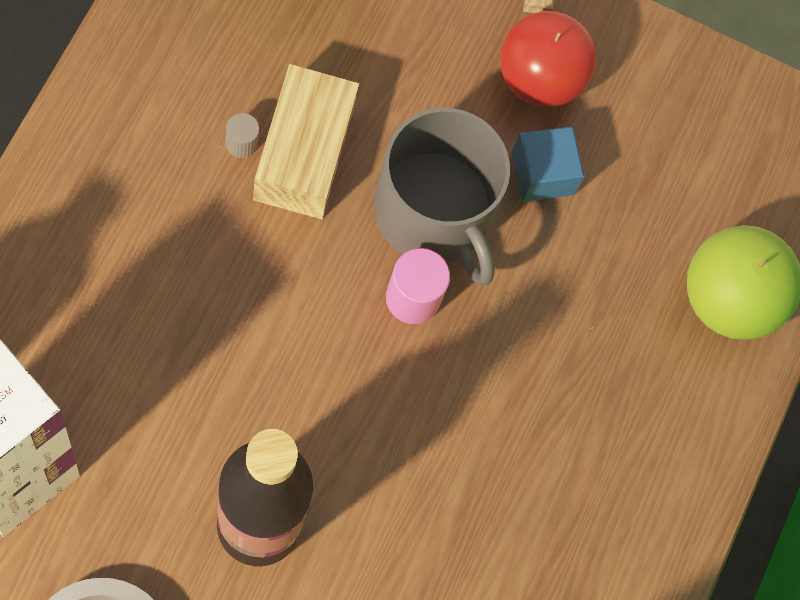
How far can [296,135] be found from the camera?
1331 millimetres

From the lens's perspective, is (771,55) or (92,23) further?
(771,55)

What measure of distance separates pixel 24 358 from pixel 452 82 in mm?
389

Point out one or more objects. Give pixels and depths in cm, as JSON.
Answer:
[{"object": "cube", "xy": [547, 164], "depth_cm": 135.2}, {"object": "mug", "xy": [443, 186], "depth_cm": 137.7}]

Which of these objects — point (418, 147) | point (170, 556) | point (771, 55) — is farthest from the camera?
point (771, 55)

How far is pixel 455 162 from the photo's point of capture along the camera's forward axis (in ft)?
4.54

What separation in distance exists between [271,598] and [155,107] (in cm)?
38.2

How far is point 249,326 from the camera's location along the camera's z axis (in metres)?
1.33

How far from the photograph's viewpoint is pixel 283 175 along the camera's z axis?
1321 millimetres

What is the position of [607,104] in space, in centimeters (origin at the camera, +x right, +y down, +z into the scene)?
(16.2, -15.3, 141.7)

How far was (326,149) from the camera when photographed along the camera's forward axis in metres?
1.33

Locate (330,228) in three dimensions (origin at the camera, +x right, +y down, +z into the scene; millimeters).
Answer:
(-52, -54, 1362)

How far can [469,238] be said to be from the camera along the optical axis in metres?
1.32

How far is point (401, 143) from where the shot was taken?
133.5 cm

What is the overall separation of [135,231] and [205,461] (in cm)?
18.2

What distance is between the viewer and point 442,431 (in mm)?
1324

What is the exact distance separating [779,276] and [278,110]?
15.11 inches

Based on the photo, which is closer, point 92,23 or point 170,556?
point 170,556
